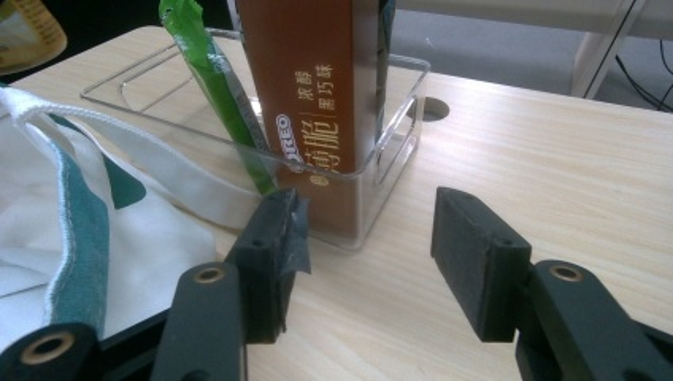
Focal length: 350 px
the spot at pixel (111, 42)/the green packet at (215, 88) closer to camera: The green packet at (215, 88).
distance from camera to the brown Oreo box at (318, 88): 169 mm.
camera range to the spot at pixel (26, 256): 248 mm.
